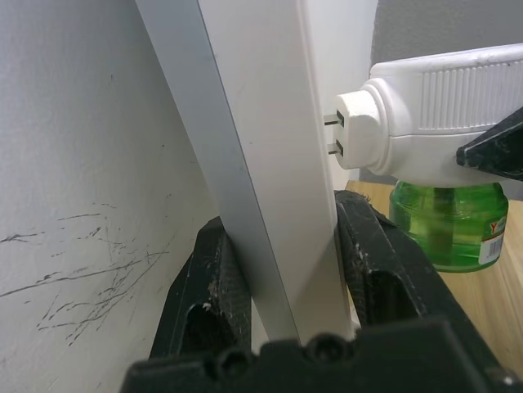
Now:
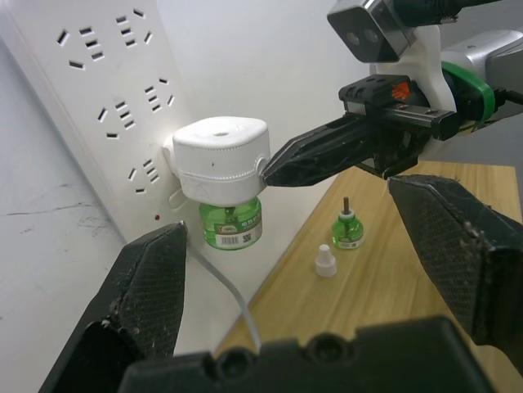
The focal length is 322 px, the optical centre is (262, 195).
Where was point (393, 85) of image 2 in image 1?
out of view
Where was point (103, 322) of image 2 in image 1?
on the gripper
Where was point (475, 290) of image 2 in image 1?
on the gripper
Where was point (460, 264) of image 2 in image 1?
on the gripper
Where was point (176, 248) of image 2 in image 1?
on the gripper
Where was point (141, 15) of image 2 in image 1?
out of view
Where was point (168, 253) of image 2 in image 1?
on the gripper
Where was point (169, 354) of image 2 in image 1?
on the gripper
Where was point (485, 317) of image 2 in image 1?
on the gripper
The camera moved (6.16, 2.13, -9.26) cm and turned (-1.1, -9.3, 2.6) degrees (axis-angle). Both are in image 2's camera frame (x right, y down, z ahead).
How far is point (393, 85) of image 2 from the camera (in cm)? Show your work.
Same point in image 1: out of view, so can't triangulate
Estimated depth ≈ 19.2 cm
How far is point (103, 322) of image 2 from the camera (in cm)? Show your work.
Same point in image 1: it moves with the camera, so can't triangulate
Estimated depth ≈ 6.2 cm
